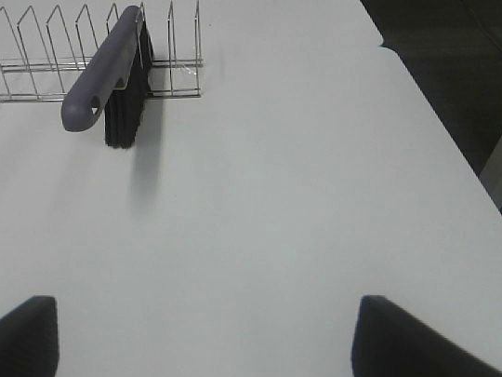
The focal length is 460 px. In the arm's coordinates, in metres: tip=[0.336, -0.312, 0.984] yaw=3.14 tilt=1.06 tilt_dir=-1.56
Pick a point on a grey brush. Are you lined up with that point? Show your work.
Grey brush: at (109, 75)
Where the gripper would land if lowered vertically: below the picture
Gap right in the picture: about -0.092 m
Gap up in the picture: about 0.334 m
Picture right, in the arm's axes = (cos(yaw), sin(yaw)) = (cos(3.14), sin(3.14)) = (-1.000, 0.002)
Picture up, in the arm's axes = (-sin(yaw), cos(yaw)) = (-0.002, -1.000)
Move = gap right * picture right + gap up * picture up = -0.092 * (-1.000, 0.002) + 0.334 * (-0.002, -1.000) = (0.091, -0.334) m
Goal = tip + move = (0.336, -0.312) + (0.091, -0.334) = (0.427, -0.646) m
Length of the move = sqrt(0.091^2 + (-0.334)^2) = 0.346 m
Lined up (within 0.02 m)? 0.346 >= 0.02, so no
